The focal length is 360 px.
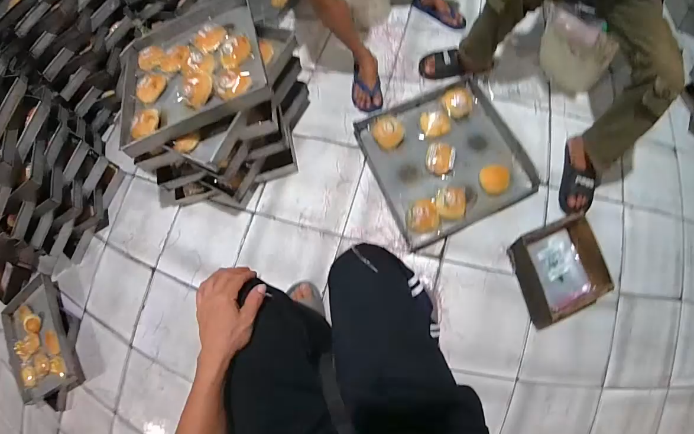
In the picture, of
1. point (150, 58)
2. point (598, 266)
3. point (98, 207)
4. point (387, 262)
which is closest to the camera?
point (387, 262)

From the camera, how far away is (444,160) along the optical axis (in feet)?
3.451

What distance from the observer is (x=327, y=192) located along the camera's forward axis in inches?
44.55

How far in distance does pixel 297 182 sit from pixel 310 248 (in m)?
0.221

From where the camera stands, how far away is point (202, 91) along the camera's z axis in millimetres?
854

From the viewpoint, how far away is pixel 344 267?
0.611 metres

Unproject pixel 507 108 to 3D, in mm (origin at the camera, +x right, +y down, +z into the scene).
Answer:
(558, -365, 1133)

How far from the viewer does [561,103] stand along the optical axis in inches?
44.12

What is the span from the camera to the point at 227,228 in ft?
3.795

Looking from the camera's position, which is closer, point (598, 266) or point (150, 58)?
point (598, 266)

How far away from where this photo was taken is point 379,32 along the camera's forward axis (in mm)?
1313

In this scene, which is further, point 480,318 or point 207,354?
point 480,318

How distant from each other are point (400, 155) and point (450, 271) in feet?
1.306

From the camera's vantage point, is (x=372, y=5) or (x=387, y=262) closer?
(x=387, y=262)

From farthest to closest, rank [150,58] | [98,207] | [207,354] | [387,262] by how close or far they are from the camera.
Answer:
1. [98,207]
2. [150,58]
3. [387,262]
4. [207,354]

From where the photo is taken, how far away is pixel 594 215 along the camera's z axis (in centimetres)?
80.3

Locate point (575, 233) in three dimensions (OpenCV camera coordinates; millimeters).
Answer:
(670, 67, 917)

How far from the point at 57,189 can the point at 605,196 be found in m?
1.822

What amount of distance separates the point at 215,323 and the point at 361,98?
36.97 inches

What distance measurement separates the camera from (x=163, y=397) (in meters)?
0.989

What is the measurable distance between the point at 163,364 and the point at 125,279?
347 millimetres

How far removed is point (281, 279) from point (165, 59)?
2.502 ft

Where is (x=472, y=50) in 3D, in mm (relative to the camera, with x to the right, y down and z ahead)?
(382, -495, 967)
